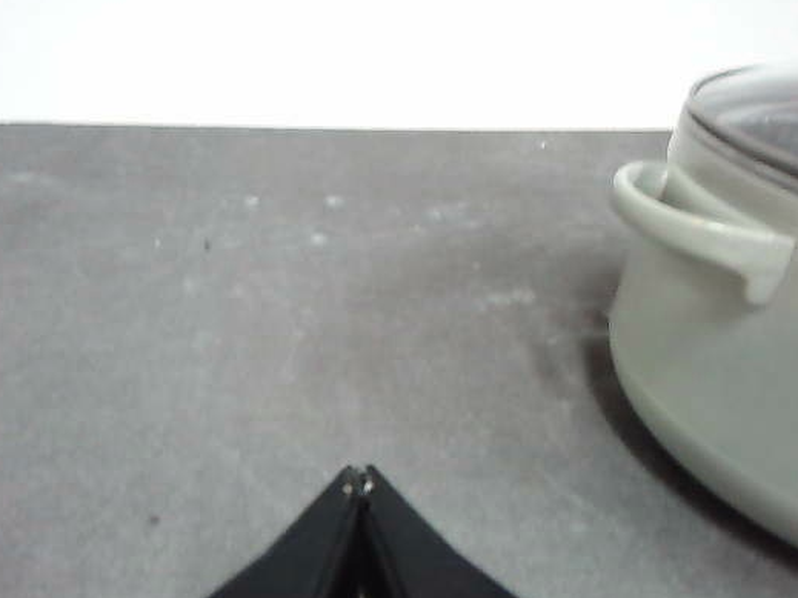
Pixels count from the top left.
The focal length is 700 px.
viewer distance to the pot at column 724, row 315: 10 in
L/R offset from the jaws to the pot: 5 in right
